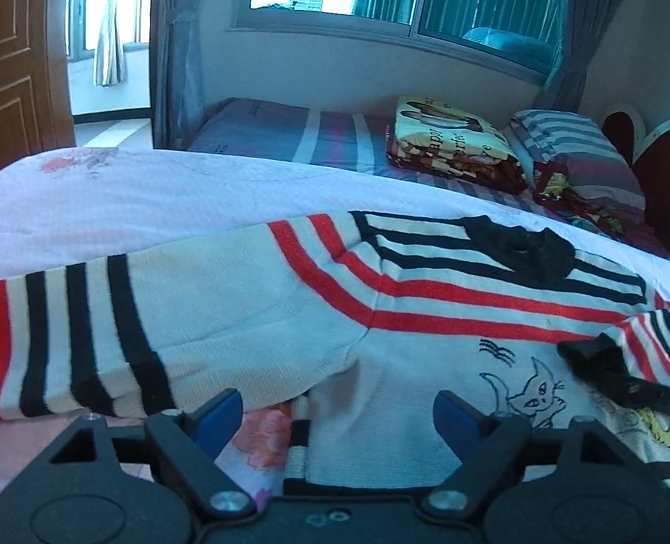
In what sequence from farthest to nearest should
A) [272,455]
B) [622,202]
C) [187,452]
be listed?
[622,202] > [272,455] > [187,452]

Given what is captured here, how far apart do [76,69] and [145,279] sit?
11.956 ft

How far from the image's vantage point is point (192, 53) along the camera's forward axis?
4.533 ft

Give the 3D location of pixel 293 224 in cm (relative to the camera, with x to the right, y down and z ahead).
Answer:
(-3.7, -4.3, 32.8)

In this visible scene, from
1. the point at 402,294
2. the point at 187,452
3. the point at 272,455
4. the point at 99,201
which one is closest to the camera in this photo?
the point at 187,452

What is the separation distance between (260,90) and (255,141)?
22.04 inches

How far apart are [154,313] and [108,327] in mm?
35

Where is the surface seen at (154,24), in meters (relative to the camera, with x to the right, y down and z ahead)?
(-0.825, -1.166, 1.269)

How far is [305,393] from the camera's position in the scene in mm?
206

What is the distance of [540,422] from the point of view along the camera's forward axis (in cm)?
20.7

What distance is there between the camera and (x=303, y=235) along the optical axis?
319 millimetres

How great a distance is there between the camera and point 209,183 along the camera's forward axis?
1.272 feet

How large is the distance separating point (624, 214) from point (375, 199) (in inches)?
52.66

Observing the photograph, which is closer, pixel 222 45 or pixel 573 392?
pixel 573 392

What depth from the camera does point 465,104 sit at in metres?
1.620

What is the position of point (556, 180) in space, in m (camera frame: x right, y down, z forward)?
(0.830, -0.367, 1.190)

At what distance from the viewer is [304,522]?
53mm

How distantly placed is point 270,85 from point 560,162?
4.284 feet

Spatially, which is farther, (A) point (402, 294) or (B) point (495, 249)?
(B) point (495, 249)

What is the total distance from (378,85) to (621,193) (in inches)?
46.20

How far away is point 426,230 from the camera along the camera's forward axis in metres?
0.362

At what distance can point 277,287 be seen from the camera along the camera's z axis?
0.890ft

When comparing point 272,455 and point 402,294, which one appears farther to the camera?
point 402,294
